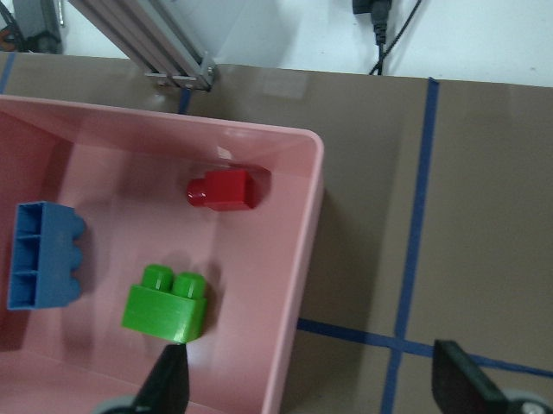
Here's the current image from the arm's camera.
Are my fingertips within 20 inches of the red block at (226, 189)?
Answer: Yes
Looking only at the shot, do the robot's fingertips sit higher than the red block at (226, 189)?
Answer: No
